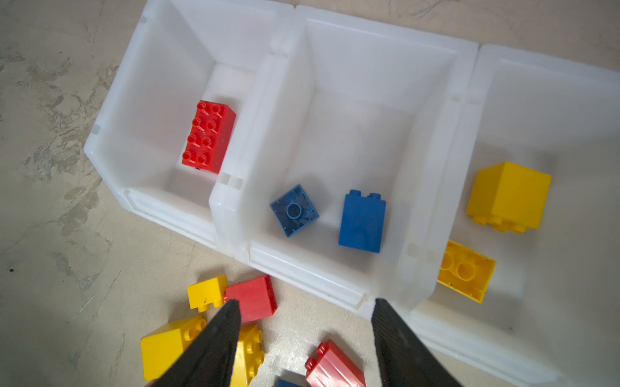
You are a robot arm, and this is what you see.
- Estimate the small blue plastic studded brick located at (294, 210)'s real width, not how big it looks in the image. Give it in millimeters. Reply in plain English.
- 32 mm or so.
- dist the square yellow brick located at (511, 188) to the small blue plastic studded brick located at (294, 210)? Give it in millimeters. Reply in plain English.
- I get 164 mm.
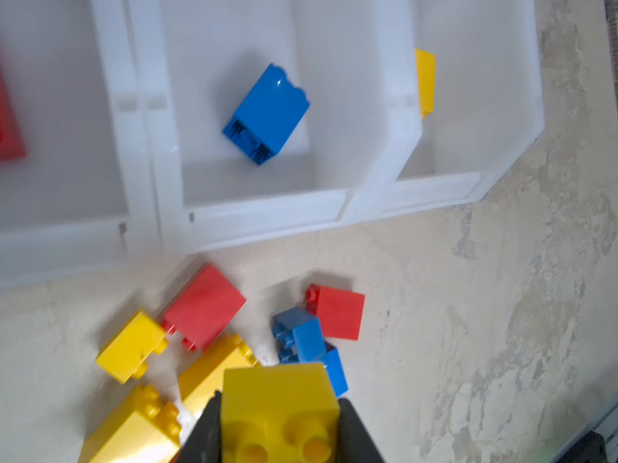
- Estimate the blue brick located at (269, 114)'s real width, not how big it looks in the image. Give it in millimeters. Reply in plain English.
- 31 mm or so.
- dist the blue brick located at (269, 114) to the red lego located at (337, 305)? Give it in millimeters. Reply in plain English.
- I get 126 mm.
